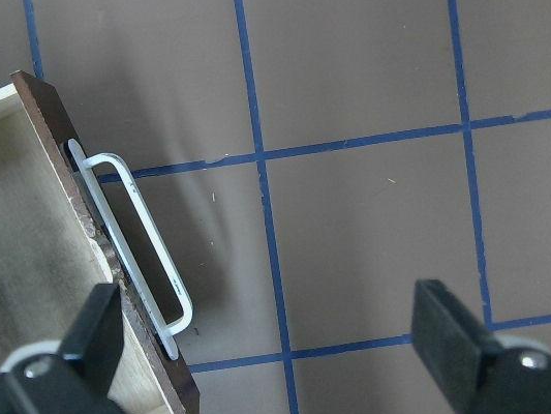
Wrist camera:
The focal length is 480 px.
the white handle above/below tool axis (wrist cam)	138 millimeters down
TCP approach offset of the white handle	223 millimeters
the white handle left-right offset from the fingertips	73 millimeters left
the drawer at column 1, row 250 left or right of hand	Left
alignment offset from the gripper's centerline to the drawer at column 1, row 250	240 millimeters left, then 96 millimeters down
